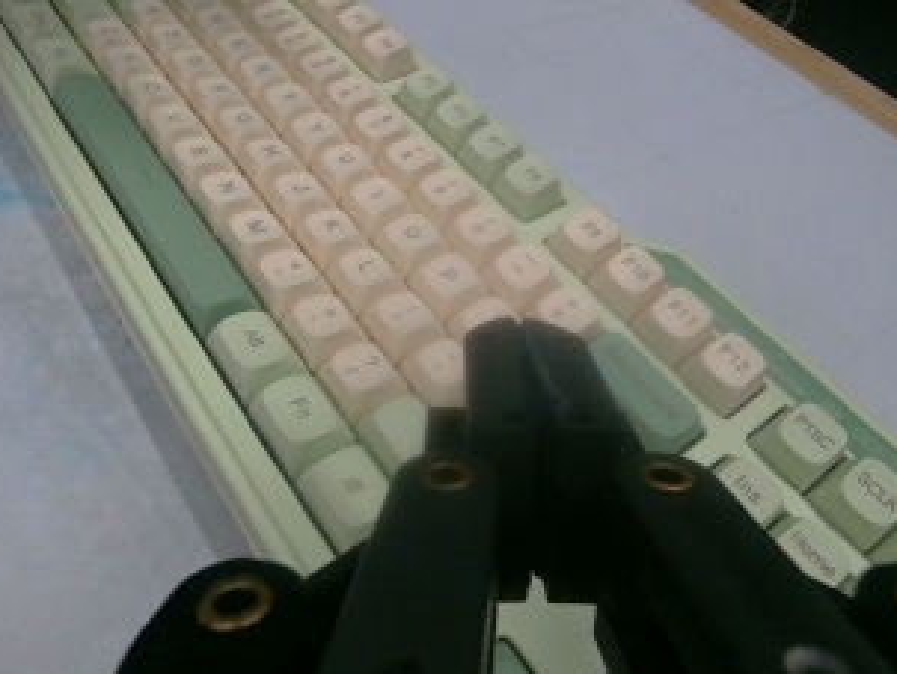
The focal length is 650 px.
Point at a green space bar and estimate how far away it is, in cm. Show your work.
Position in the image: (200, 277)
Opposite edges: (124, 214), (174, 183)
Apparent span = sqrt((174 - 124)^2 + (214 - 183)^2) = 59 px
Actual span ≈ 1.7 cm
Depth = focal length * actual span / apparent span = 650 * 1.7 / 59 = 18.7 cm
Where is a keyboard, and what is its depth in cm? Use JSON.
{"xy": [319, 215], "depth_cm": 19.0}
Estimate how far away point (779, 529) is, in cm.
15.0
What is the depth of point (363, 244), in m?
0.189
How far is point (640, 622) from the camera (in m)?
0.068
